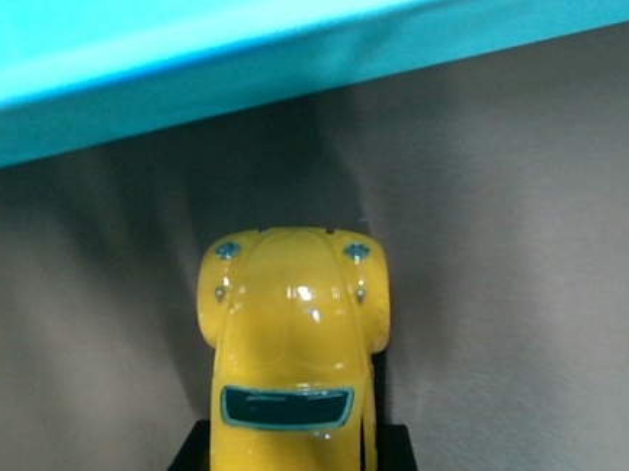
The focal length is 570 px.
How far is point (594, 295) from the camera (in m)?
0.157
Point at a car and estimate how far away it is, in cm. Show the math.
Location: (292, 385)
Opposite edges: (211, 416), (375, 416)
Apparent size = 375 - 211 = 164 px
True size ~ 4.0 cm
Distance from the camera = focal length * true size / apparent size = 570 * 4.0 / 164 = 13.9 cm
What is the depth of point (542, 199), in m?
0.154
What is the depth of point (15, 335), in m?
0.172
